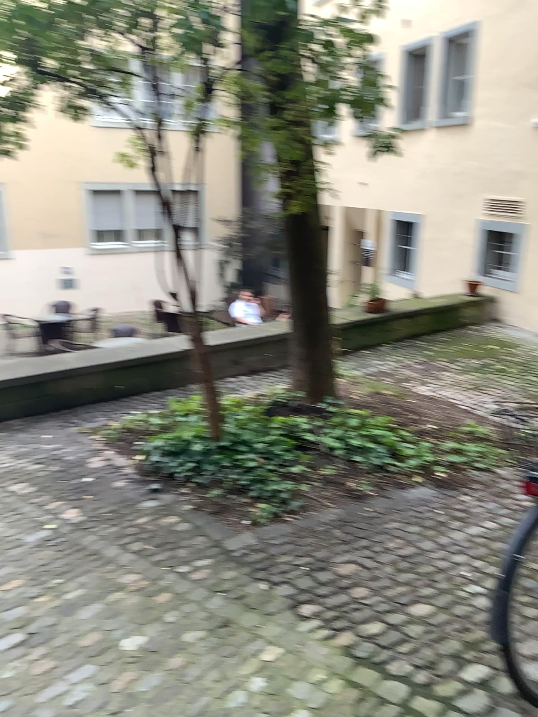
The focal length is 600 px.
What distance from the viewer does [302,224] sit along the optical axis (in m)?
3.95

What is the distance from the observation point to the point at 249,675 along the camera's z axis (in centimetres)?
205

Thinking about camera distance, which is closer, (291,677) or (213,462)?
(291,677)

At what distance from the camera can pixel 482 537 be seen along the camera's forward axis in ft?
9.86

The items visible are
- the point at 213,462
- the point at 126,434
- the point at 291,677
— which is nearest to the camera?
the point at 291,677

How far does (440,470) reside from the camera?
381cm

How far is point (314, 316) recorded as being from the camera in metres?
4.42

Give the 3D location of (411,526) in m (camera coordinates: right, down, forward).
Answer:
(0.75, 0.92, 3.11)

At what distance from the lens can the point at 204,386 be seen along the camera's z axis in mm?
3889

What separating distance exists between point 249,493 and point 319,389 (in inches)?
55.2

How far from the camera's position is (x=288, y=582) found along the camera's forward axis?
260 cm

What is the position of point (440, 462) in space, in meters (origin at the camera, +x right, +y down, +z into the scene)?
(1.13, 0.73, 3.92)

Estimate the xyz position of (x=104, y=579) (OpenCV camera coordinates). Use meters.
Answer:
(-0.73, 1.02, 2.66)

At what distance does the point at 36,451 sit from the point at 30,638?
2.23m

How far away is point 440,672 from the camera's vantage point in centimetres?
203

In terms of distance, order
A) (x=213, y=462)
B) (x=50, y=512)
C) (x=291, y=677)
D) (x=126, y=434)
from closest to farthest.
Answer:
(x=291, y=677) < (x=50, y=512) < (x=213, y=462) < (x=126, y=434)

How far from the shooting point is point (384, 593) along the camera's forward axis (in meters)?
2.50

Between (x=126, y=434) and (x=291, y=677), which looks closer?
(x=291, y=677)

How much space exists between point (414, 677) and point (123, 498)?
200 cm

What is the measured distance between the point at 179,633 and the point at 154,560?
576mm

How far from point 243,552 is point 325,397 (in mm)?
2011

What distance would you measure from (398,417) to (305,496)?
1361mm
